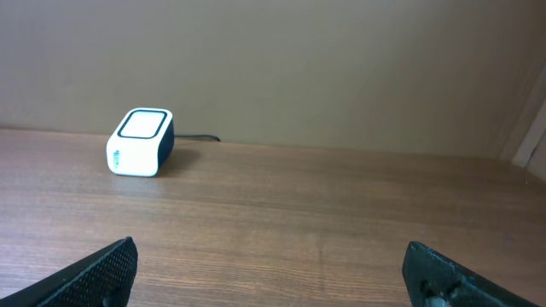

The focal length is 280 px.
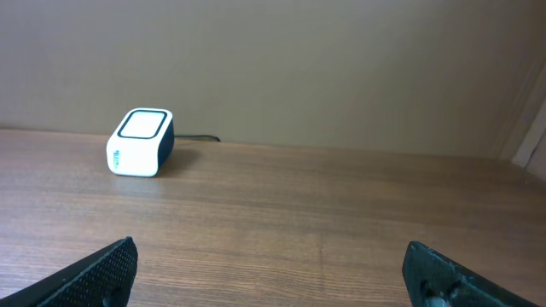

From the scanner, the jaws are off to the right as seen in the photo.
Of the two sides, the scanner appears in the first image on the left.
